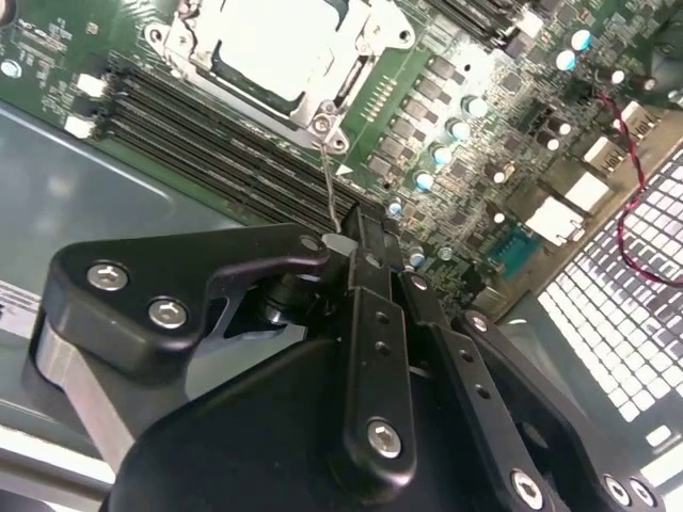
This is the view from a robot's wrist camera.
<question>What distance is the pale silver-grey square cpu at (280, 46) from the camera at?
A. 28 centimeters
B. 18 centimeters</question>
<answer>B</answer>
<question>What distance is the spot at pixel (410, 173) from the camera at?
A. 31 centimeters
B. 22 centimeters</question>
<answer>B</answer>
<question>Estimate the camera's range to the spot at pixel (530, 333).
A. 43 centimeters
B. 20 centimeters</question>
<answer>B</answer>
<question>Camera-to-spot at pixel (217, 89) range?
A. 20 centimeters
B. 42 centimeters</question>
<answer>A</answer>
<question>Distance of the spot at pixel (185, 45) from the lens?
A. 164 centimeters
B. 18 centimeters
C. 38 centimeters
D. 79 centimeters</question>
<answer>B</answer>
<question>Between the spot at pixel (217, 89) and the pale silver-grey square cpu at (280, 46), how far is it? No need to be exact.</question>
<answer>4 centimeters</answer>
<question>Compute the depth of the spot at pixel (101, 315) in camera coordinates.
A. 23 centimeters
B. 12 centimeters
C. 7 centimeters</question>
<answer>C</answer>
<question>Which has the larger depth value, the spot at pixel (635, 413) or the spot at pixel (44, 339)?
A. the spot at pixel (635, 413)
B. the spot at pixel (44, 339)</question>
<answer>A</answer>
